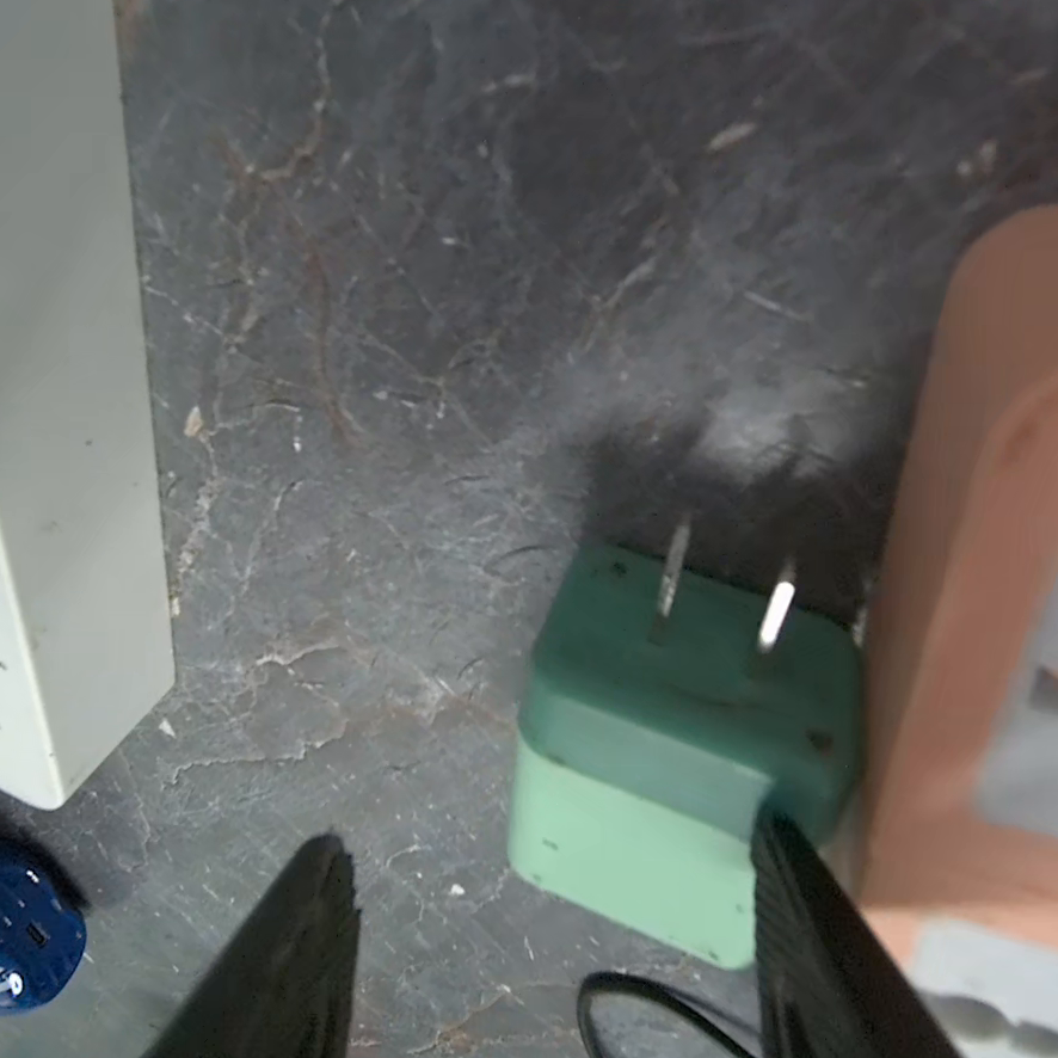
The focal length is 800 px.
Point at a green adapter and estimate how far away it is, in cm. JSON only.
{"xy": [689, 715], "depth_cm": 9.6}
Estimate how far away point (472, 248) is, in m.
0.104
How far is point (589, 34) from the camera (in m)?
0.088
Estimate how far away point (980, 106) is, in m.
0.079
